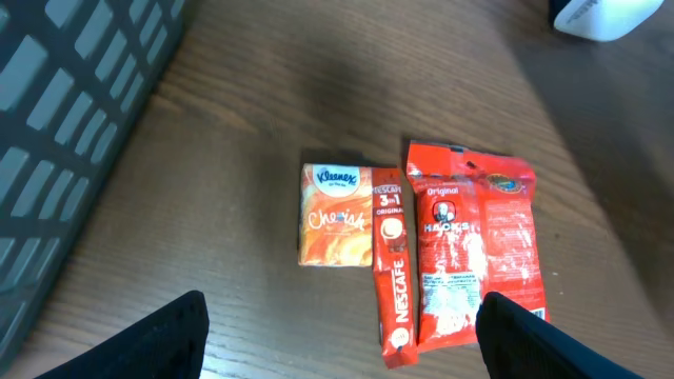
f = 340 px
Prompt: Compare the depth of the spot at pixel (493, 288) and the spot at pixel (59, 134); which is closer to the camera?
Response: The spot at pixel (59, 134)

Prompt: Compare the depth of the spot at pixel (648, 346) and the spot at pixel (372, 285); which is closer to the camera?
Response: The spot at pixel (372, 285)

Prompt: How far apart, point to point, are the spot at pixel (372, 285) and the spot at pixel (493, 288)?
Response: ~9.2 centimetres

Prompt: please estimate depth for the spot at pixel (323, 210)
Response: ~24.6 centimetres

Prompt: In this picture, how far from the camera is the spot at pixel (341, 312)?
Response: ~26.5 centimetres

Prompt: Is the spot at pixel (57, 323) out past 14 centimetres from the camera?
Response: Yes

Prompt: Determine the distance from the spot at pixel (341, 312) to the spot at pixel (57, 323).
Response: ~19.3 centimetres

